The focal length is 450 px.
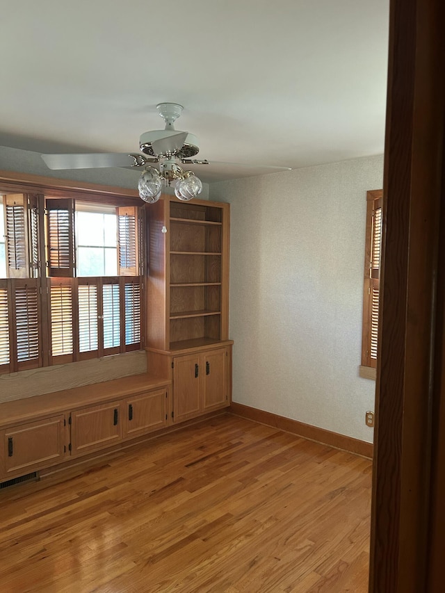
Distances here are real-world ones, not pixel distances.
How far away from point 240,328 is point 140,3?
12.2 ft

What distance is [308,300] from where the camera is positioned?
4.36 meters

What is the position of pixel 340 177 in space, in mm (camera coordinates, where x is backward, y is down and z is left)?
(-4035, -1060, -1050)

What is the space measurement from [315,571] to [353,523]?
587mm

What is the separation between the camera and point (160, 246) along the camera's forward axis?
4430 mm

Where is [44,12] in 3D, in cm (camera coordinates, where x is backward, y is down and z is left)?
(-163, -102, 64)

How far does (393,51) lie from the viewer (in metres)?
0.65

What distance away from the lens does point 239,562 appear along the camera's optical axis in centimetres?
259

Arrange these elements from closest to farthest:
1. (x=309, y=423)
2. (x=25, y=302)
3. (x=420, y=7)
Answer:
1. (x=420, y=7)
2. (x=25, y=302)
3. (x=309, y=423)

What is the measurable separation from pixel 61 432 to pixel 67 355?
68 centimetres

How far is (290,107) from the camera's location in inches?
102

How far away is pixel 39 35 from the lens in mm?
1797

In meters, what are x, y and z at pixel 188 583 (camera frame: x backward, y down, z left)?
(-2.42, 1.53, 0.18)

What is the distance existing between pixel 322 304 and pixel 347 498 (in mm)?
1684

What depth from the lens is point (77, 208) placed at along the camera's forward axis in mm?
3943

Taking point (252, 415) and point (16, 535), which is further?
point (252, 415)

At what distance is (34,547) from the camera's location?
2.72 metres

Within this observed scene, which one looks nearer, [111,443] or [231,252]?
[111,443]

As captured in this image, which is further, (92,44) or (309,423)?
(309,423)

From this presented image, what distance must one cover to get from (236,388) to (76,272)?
7.20ft

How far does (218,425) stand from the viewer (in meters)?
4.74

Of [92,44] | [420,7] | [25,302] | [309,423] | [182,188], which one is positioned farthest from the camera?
[309,423]

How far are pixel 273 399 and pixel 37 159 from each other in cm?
317
